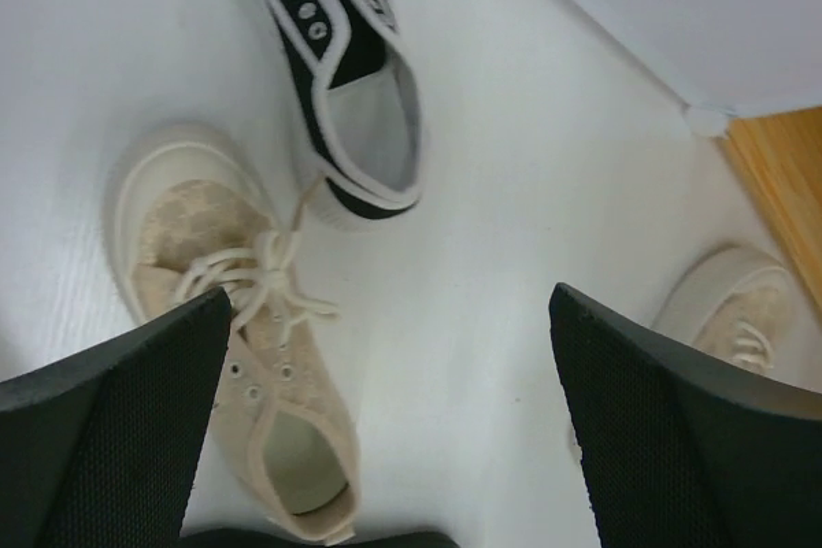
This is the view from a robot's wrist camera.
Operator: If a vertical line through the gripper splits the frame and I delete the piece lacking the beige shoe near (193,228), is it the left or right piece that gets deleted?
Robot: right
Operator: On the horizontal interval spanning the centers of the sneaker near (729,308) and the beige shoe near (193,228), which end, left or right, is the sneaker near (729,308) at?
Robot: right
